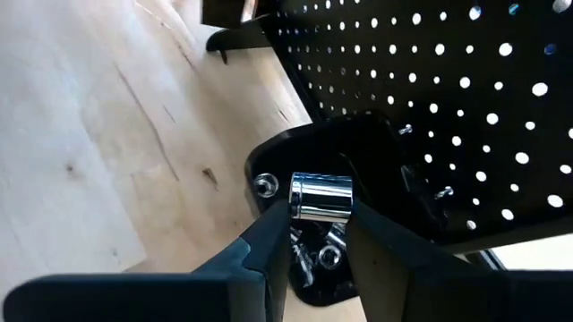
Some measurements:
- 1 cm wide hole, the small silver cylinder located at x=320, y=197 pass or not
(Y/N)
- N
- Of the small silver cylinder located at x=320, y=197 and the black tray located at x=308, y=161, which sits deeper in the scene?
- The black tray
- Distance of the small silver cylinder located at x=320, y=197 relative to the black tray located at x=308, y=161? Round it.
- Roughly 0.11 m
